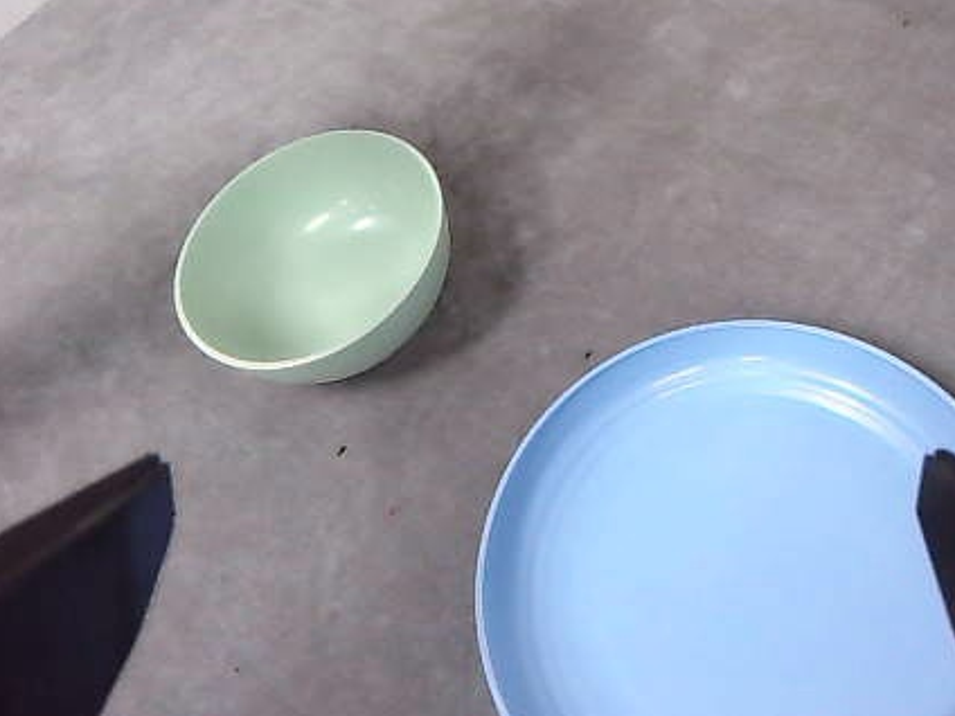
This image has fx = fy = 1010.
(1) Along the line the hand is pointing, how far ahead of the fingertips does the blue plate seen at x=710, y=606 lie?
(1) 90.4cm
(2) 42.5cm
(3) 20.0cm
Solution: (3)
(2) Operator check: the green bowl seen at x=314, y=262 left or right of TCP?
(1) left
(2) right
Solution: (1)
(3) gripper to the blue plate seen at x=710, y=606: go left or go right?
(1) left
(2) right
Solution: (2)
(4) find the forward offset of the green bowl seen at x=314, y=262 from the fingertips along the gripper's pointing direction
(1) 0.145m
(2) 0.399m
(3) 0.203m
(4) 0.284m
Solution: (2)
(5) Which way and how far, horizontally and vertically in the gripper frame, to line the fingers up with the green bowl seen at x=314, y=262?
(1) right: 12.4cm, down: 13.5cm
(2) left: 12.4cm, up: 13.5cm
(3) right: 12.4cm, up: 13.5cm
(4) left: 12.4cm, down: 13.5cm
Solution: (4)
